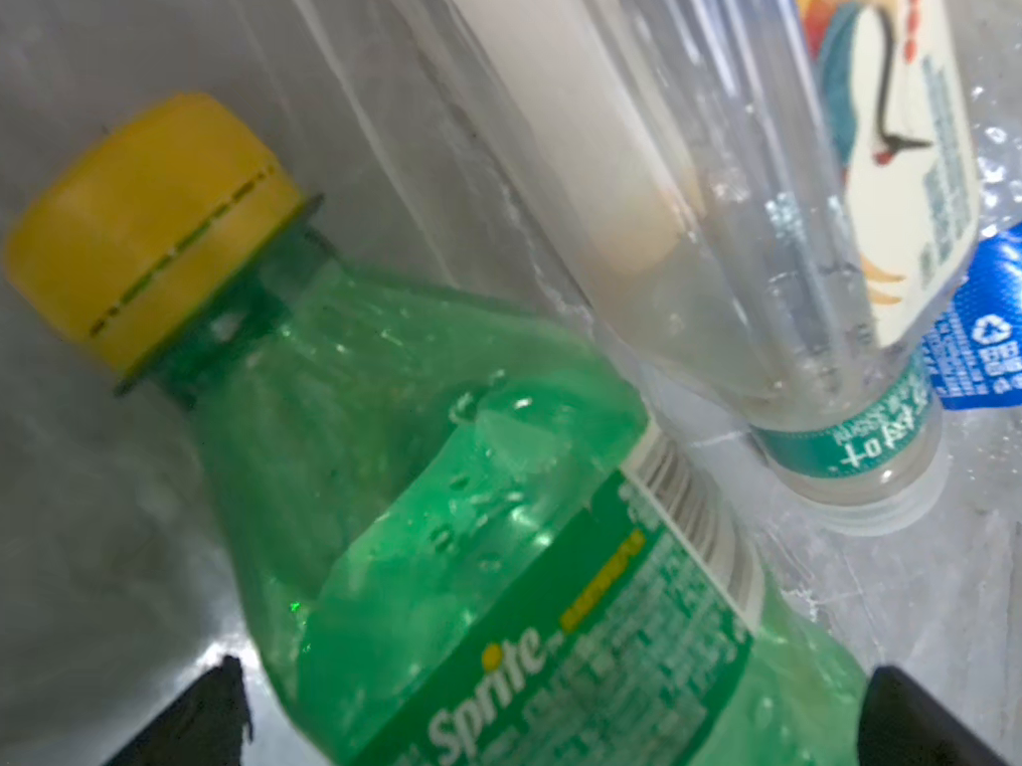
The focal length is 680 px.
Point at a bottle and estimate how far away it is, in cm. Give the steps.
Position in the image: (535, 647)
Edge pixels: (282, 707), (647, 412)
Size in the image = √((647 − 282)² + (707 − 412)²) = 469 px
True size ≈ 5.4 cm
Distance = focal length × true size ÷ size in the image = 680 × 5.4 ÷ 469 = 7.8 cm
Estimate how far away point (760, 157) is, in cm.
7.6
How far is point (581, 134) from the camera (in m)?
0.080
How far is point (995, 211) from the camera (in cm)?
14.0
